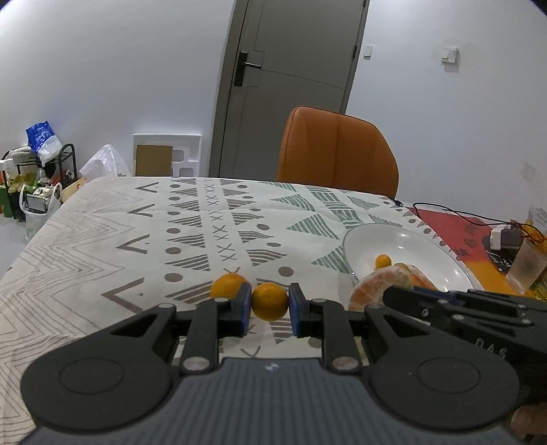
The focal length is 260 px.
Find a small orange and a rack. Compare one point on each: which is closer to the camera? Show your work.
Small orange: pixel (268, 300), depth ≈ 13.4 cm
Rack: pixel (63, 156), depth ≈ 119.0 cm
Depths: 13.4 < 119.0
Answer: small orange
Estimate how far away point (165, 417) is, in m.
0.039
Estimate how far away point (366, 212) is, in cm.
47.0
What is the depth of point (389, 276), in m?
0.172
